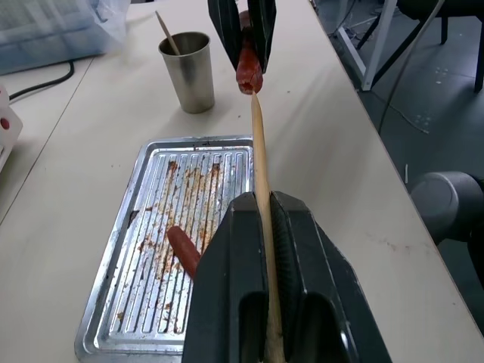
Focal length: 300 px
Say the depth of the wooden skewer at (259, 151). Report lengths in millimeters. 120
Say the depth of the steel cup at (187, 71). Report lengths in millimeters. 343
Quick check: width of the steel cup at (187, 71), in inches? 2.0
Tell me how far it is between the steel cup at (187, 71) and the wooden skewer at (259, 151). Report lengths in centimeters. 26.0
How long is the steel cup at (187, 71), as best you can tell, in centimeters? 9.9
